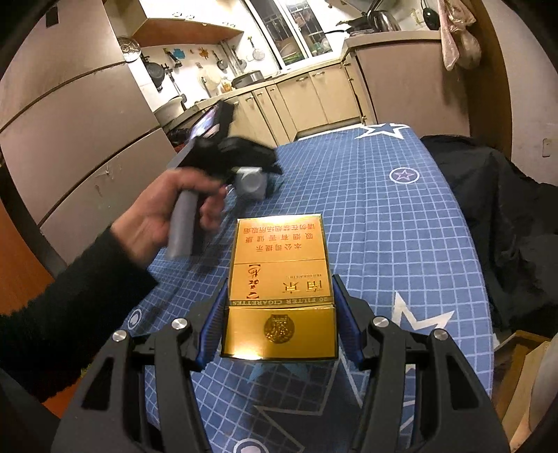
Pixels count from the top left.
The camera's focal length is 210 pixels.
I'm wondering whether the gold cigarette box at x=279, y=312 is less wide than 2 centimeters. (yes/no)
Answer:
No
